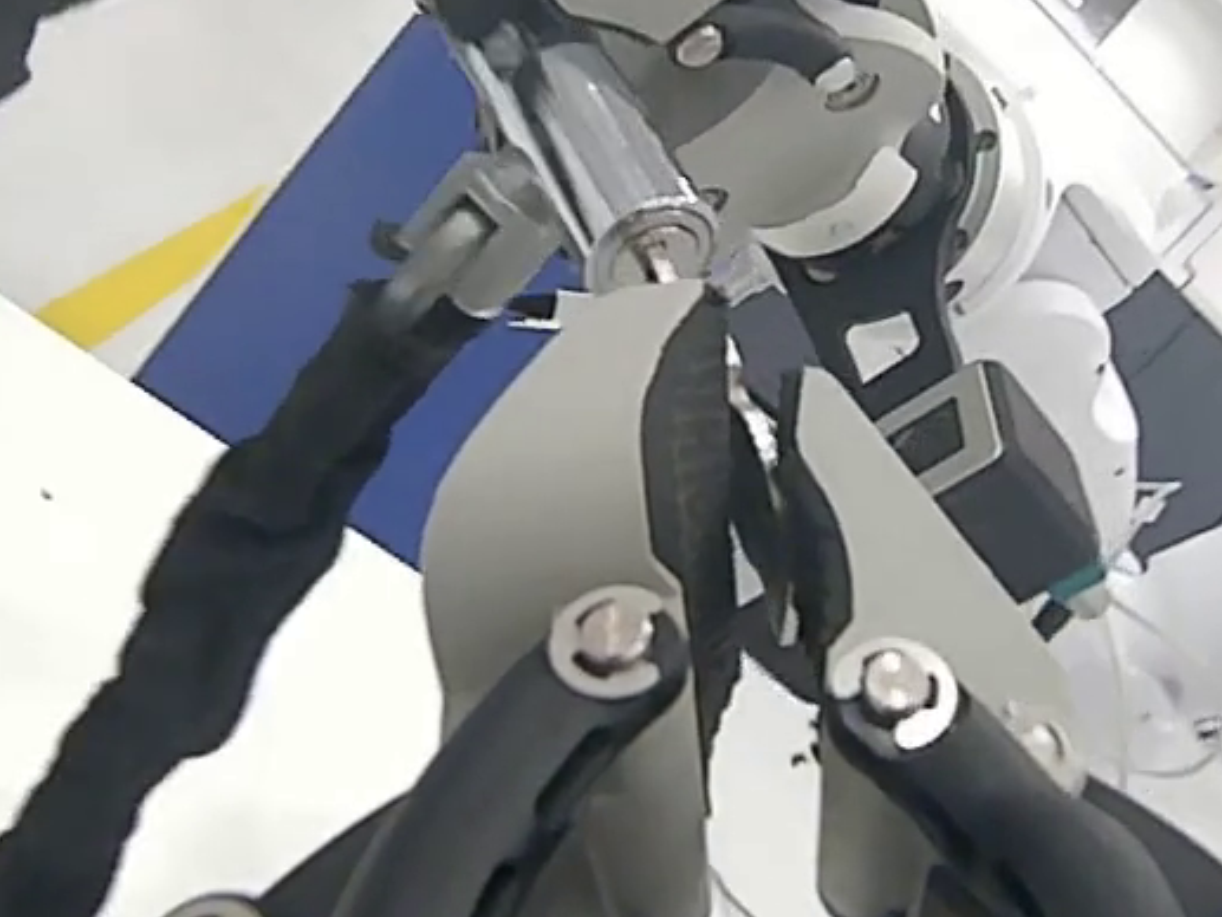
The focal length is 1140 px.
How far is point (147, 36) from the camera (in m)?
2.926
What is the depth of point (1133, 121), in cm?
634.7
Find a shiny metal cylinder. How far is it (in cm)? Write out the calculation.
Position in the image: (566, 109)
Endpoints: (544, 184), (648, 123)
Size in the image = √((648 - 544)² + (184 - 123)²) = 121 px
Physical size ≈ 1.5 cm
Depth = focal length · physical size / size in the image = 1140 · 1.5 / 121 = 14.1 cm
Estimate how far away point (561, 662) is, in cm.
8.6
